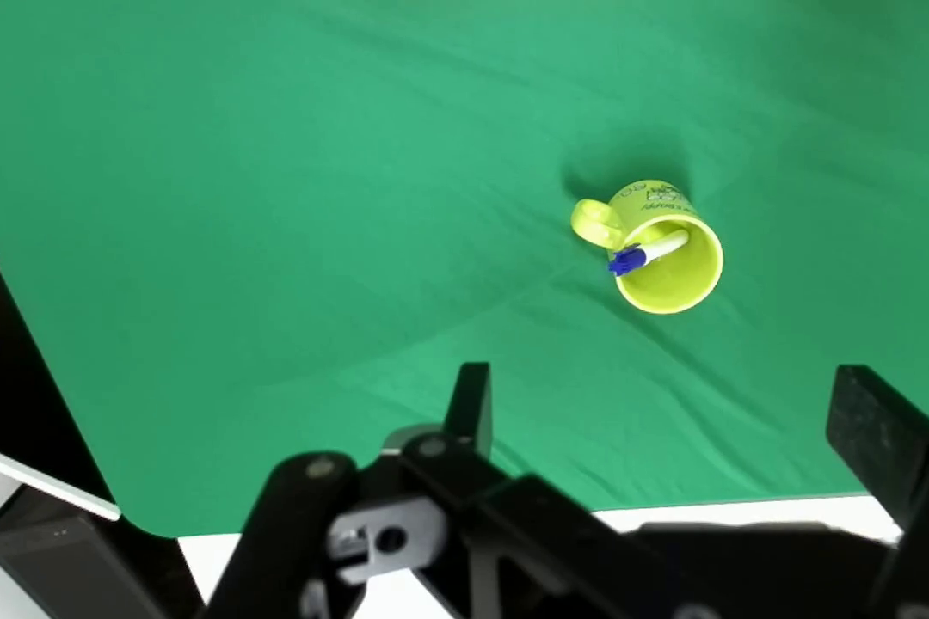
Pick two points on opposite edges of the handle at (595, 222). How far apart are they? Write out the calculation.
Real size ≈ 4.3 cm
Endpoints: (573, 214), (623, 232)
Size in the image = sqrt((623 - 573)^2 + (232 - 214)^2) = 53 px
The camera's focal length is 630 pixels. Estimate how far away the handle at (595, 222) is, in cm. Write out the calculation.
Depth = focal length * real size / size in the image = 630 * 4.3 / 53 = 51.1 cm
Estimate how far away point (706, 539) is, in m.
0.095
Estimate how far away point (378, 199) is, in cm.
56.2
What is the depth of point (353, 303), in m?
0.611
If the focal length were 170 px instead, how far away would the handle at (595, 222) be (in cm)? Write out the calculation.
Depth = focal length * real size / size in the image = 170 * 4.3 / 53 = 13.8 cm
